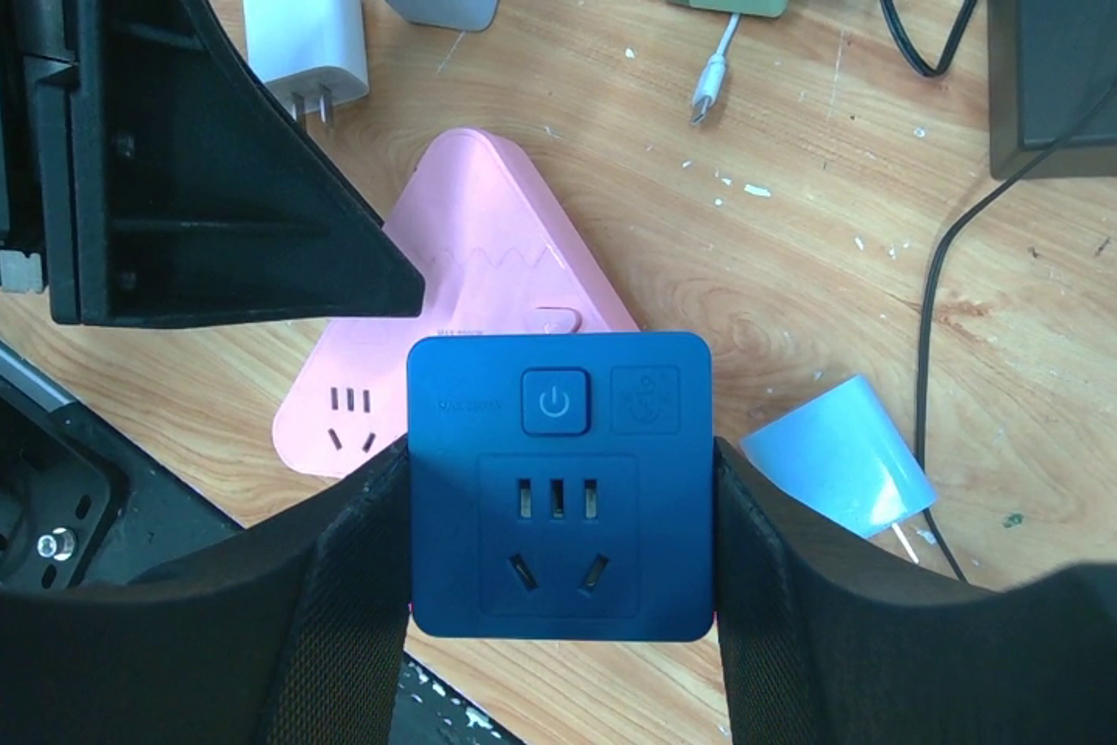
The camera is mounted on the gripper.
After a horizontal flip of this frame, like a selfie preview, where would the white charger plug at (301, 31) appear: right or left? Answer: right
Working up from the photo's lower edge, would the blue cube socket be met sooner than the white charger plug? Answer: yes
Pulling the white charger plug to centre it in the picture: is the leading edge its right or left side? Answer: right
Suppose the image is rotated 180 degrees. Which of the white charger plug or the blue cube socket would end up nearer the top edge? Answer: the blue cube socket
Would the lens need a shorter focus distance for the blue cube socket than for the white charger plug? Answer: yes
